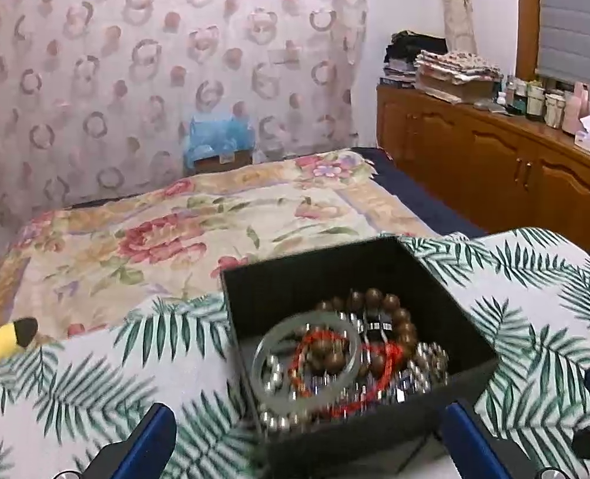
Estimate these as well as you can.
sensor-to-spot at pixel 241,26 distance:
169.5 centimeters
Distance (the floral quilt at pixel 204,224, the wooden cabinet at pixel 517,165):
119.2 centimeters
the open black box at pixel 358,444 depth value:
15.4 centimeters
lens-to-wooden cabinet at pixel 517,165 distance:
123.9 centimeters
